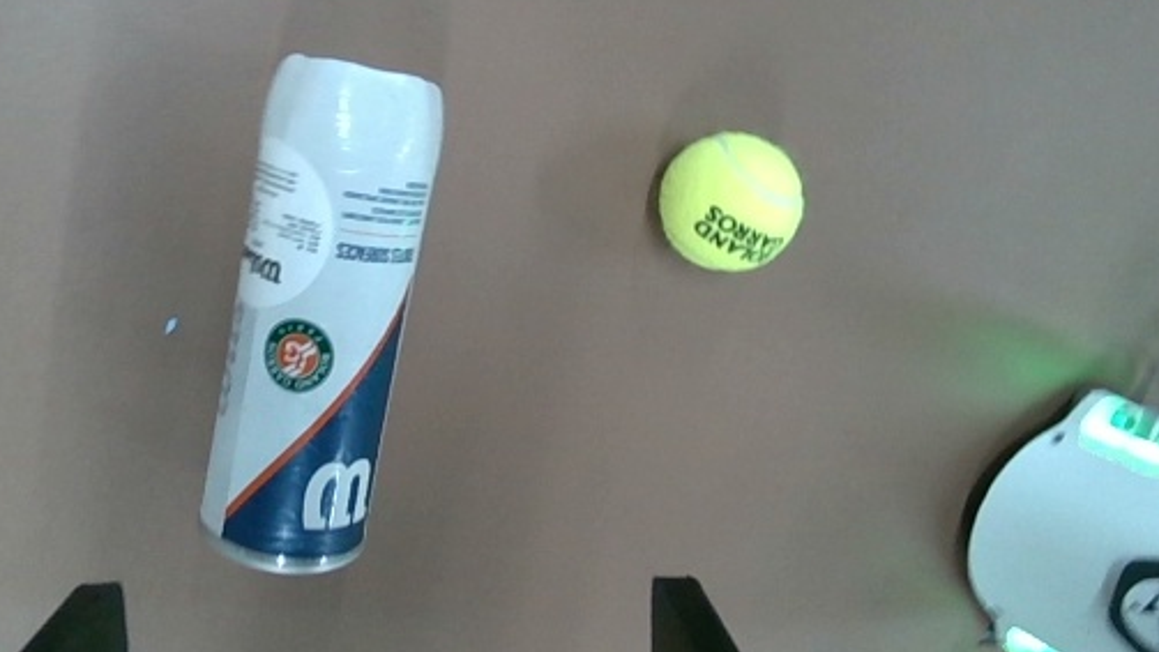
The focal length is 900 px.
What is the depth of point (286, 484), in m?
0.366
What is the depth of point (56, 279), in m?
0.391
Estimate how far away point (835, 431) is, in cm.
53.8
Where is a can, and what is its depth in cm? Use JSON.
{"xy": [353, 132], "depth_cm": 34.6}
